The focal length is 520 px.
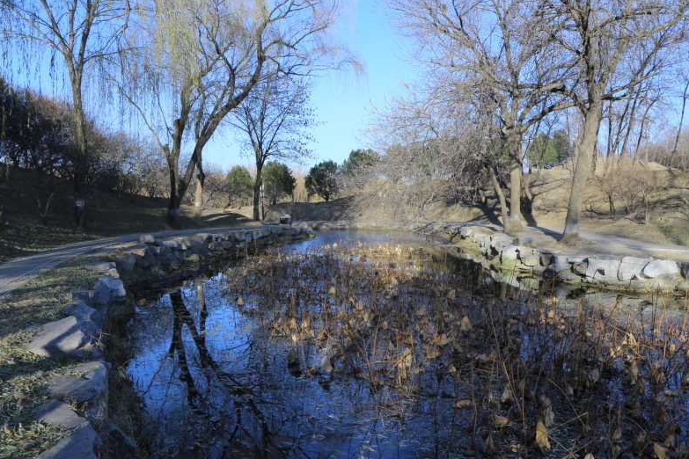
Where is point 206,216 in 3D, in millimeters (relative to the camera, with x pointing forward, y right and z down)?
(26125, -6782, -627)

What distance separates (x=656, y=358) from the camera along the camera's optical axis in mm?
5348

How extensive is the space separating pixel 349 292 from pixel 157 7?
17.1 feet

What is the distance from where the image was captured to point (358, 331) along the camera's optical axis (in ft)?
22.0

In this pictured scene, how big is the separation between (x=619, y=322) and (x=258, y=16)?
12823 millimetres

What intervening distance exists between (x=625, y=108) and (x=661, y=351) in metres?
23.5

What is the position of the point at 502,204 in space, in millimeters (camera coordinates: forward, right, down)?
(19809, 6176, -973)

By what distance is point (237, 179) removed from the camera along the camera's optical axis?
3868 centimetres

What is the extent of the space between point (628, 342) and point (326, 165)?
115 feet

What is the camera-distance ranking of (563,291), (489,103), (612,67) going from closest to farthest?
1. (563,291)
2. (612,67)
3. (489,103)

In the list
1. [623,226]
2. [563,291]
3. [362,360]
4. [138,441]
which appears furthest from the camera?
[623,226]

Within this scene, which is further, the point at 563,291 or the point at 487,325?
the point at 563,291

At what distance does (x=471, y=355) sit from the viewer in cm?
576

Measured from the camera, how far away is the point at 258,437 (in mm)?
4153

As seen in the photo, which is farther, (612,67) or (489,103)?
(489,103)

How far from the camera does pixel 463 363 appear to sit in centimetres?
561

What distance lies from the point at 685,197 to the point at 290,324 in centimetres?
1817

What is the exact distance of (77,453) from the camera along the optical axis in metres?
2.92

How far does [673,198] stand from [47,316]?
21.0 metres

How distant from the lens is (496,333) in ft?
20.3

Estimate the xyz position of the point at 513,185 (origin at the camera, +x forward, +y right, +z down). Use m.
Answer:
(17.62, 5.87, -1.51)

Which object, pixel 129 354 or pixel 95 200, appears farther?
pixel 95 200

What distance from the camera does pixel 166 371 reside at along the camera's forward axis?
5.60 m
